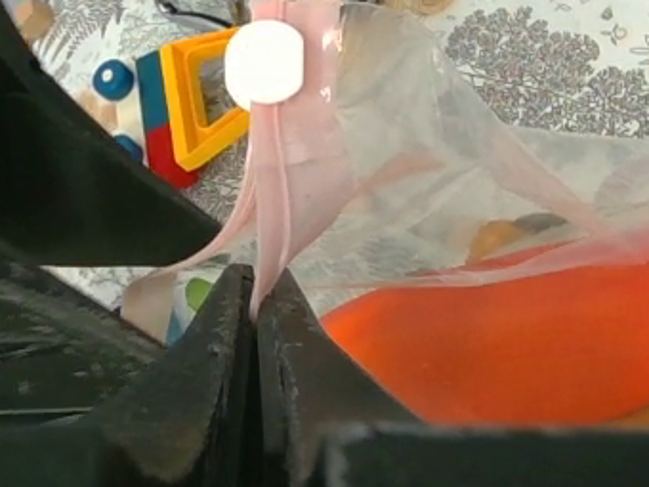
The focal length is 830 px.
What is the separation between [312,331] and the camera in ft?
0.358

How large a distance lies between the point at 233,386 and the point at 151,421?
0.048 feet

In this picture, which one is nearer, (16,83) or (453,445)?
(453,445)

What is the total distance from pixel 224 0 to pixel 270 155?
455mm

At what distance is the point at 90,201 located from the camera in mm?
245

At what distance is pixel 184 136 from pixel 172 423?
0.457 m

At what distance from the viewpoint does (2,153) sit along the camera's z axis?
0.786 feet

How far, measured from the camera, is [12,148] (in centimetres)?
23.8

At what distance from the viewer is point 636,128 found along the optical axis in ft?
1.307

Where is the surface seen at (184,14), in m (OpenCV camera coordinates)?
(-0.106, -0.173, 0.605)

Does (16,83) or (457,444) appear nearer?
(457,444)

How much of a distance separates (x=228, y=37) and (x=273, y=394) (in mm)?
478

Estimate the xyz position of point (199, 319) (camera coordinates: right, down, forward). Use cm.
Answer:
(-1.8, 1.0, 11.5)

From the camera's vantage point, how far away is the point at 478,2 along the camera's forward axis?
0.468 meters

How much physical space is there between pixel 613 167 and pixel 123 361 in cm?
28.1

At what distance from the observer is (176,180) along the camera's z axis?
0.531m

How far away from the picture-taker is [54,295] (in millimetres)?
182

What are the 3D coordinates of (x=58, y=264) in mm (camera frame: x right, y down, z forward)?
(-85, 7, 257)

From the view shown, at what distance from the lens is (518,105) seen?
17.19 inches
